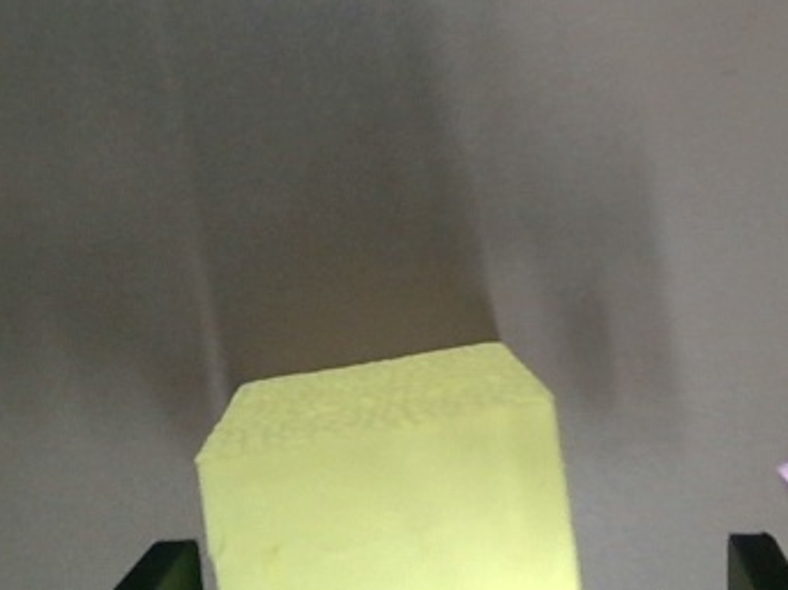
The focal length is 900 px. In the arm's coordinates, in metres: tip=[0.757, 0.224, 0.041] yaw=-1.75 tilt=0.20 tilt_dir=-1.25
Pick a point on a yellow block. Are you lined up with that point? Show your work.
Yellow block: pixel (385, 501)
Going straight down, the gripper lands at: (467, 547)
Error right in the picture ~ -0.015 m
Error up in the picture ~ 0.015 m
Picture right, in the arm's axes = (cos(yaw), sin(yaw)) = (cos(-1.75), sin(-1.75)) = (-0.178, -0.984)
Picture up, in the arm's axes = (-sin(yaw), cos(yaw)) = (0.984, -0.178)
Move = error right * picture right + error up * picture up = -0.015 * (-0.178, -0.984) + 0.015 * (0.984, -0.178) = (0.017, 0.012) m
Target = tip + move = (0.757, 0.224) + (0.017, 0.012) = (0.774, 0.236) m
Distance to move = sqrt(0.017**2 + 0.012**2) = 0.021 m
Lined up (within 0.02 m)? 0.021 >= 0.02, so no
